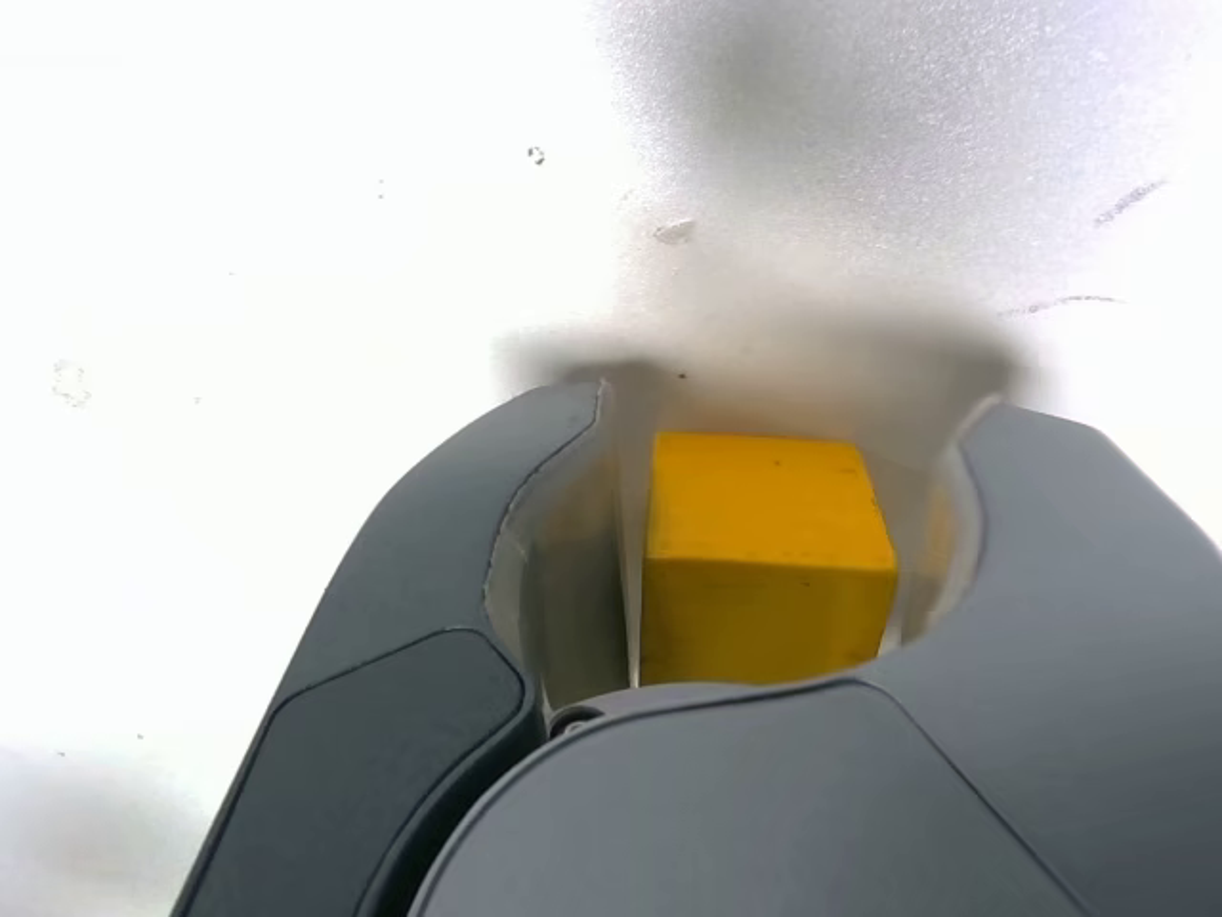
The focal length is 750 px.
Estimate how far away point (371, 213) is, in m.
0.136
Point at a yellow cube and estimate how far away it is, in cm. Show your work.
Pixel: (770, 558)
Opposite edges: (646, 558), (894, 558)
Apparent span = 894 − 646 = 248 px
Physical span ≈ 4.0 cm
Distance = focal length × physical span / apparent span = 750 × 4.0 / 248 = 12.1 cm
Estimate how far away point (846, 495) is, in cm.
13.3
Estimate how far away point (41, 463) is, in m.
0.175
